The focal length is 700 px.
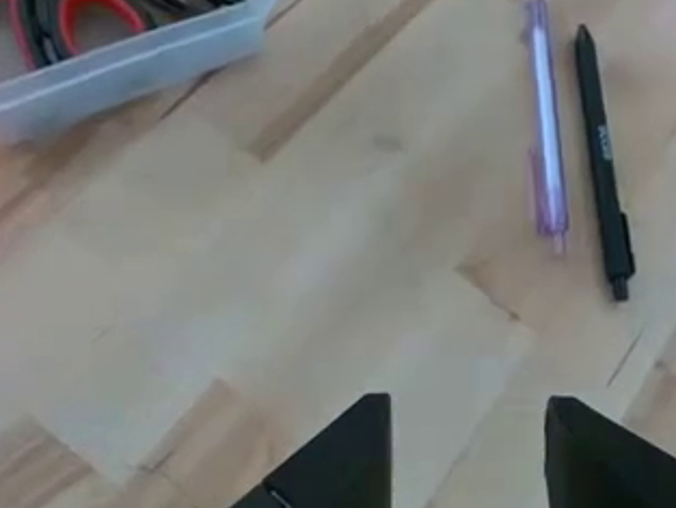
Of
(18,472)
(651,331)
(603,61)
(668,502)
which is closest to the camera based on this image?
(668,502)

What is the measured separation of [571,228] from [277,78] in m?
0.15

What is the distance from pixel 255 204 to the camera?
0.29 metres

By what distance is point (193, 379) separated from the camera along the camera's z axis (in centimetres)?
25.7

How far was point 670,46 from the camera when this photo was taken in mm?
358

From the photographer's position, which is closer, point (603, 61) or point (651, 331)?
point (651, 331)

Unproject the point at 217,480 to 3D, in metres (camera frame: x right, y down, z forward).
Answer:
(-0.042, 0.079, 0.242)

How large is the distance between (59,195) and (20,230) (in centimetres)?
1.9

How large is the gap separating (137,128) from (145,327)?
86mm

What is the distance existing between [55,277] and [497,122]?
19.9 centimetres

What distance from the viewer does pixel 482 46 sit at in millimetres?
341

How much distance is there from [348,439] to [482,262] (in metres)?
0.21

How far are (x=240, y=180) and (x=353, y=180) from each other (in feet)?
0.15

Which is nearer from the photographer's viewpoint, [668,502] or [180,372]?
[668,502]

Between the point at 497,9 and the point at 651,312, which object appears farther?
the point at 497,9

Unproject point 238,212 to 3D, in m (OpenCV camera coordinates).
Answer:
(-0.039, -0.016, 0.288)

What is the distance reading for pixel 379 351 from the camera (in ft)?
0.88

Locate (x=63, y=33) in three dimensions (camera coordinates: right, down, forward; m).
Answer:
(-0.104, -0.084, 0.284)

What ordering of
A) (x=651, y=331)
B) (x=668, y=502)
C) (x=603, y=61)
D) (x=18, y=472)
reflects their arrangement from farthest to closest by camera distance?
1. (x=603, y=61)
2. (x=651, y=331)
3. (x=18, y=472)
4. (x=668, y=502)

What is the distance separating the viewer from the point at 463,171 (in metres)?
0.31

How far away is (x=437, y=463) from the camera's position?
0.829 ft

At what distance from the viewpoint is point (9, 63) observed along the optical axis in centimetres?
30.1

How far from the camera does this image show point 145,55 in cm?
27.3
